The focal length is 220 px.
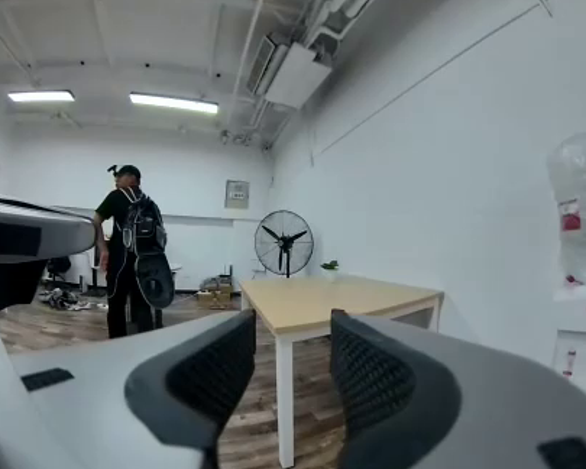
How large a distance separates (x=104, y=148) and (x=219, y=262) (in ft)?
10.085

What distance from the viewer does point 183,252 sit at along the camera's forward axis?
3755 millimetres

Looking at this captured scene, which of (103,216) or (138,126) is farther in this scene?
(138,126)

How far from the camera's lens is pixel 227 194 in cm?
399.8

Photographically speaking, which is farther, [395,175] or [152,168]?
[152,168]

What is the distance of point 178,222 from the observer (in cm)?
372.6

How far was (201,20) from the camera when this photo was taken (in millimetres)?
1637

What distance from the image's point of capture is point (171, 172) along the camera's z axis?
141.41 inches

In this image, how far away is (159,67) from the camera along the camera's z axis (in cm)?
222.5

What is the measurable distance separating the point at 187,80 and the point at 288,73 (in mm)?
1744

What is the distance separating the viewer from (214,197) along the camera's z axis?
3.907 m

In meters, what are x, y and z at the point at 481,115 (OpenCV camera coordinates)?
(1.000, -0.593, 0.829)

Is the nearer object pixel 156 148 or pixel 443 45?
pixel 443 45

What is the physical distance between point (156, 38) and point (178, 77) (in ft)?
2.392

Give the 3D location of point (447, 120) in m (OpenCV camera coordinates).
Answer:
(0.925, -0.645, 1.022)

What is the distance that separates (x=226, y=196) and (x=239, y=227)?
655 mm

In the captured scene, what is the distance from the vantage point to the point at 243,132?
12.371 feet

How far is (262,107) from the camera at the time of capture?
9.709 ft

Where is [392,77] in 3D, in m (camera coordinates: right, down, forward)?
(0.806, -1.225, 1.375)

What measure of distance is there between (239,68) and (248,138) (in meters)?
1.949

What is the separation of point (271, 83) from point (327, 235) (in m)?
1.856

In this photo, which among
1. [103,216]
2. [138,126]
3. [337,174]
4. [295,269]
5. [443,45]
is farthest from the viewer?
[138,126]

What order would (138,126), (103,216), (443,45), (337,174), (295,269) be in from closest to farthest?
(443,45) < (103,216) < (337,174) < (295,269) < (138,126)
